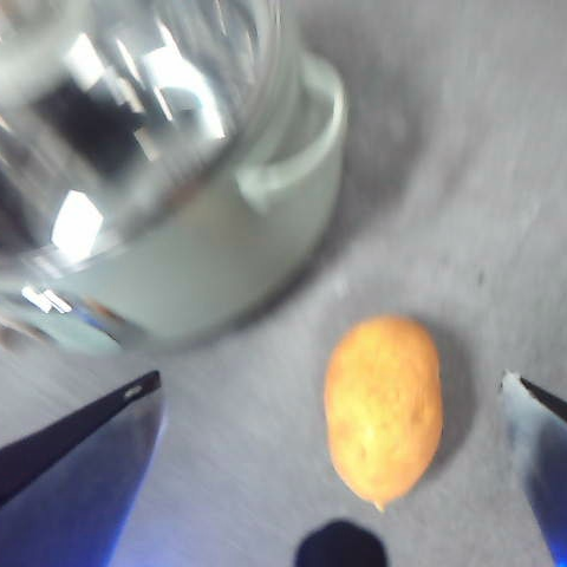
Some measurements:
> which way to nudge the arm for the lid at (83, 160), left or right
Left.
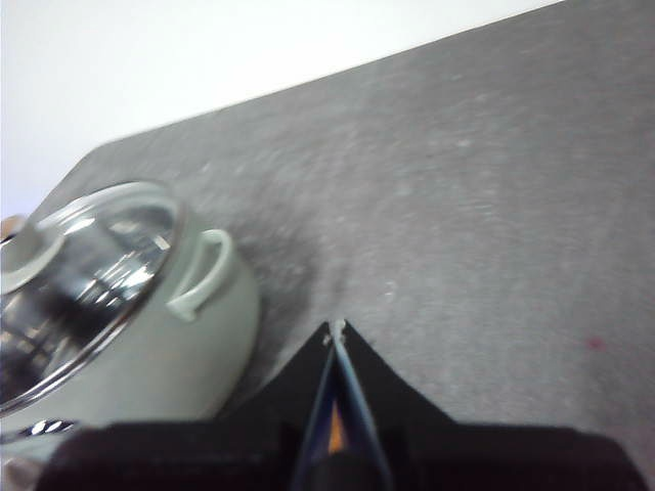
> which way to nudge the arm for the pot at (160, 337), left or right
Left.
